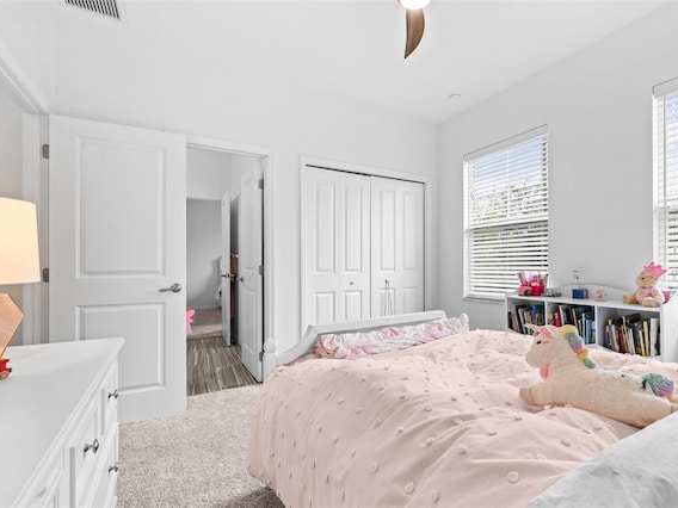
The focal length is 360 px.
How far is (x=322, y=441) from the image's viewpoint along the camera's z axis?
1114 millimetres

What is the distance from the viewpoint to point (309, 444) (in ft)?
3.82

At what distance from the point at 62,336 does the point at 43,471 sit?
2.17 meters

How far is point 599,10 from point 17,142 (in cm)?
395

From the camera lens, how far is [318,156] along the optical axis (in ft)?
11.6

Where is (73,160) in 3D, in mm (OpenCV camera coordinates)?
(-1767, -625, 2492)

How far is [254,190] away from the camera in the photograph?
3.51 m

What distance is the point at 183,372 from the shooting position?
108 inches

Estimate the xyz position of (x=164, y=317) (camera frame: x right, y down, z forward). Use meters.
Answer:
(-1.28, 0.47, 2.70)

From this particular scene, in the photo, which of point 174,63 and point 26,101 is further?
point 174,63

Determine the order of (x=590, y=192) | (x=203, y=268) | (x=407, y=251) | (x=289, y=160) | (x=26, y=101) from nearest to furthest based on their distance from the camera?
(x=26, y=101)
(x=590, y=192)
(x=289, y=160)
(x=407, y=251)
(x=203, y=268)

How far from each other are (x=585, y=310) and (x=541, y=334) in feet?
6.07

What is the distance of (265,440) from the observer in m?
1.47

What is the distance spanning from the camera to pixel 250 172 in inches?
148

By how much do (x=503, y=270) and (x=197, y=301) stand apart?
19.8 ft

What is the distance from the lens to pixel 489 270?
3656mm

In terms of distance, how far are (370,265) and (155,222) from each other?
206 centimetres

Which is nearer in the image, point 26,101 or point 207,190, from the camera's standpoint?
point 26,101

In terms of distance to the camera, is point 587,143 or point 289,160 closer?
point 587,143

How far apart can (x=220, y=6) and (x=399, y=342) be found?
8.02 ft

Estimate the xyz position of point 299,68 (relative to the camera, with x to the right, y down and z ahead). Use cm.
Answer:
(-34, -161, 314)

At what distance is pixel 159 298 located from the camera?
8.83ft

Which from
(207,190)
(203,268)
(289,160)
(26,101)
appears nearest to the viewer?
(26,101)
